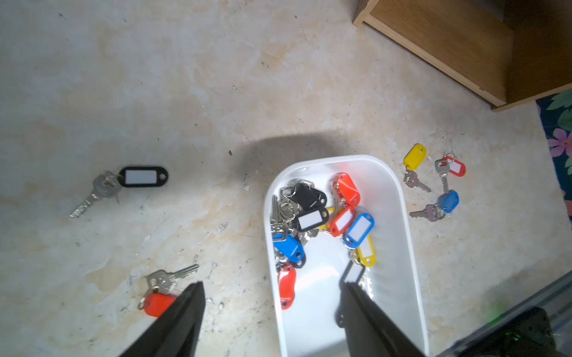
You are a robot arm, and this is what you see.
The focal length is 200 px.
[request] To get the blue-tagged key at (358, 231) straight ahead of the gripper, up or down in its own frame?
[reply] down
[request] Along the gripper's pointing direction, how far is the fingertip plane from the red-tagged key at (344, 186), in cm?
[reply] 17.2 centimetres
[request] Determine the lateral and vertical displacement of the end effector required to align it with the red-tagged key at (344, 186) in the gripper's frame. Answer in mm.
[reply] right by 87 millimetres, down by 42 millimetres
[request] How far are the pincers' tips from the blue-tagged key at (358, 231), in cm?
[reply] 19.9 centimetres
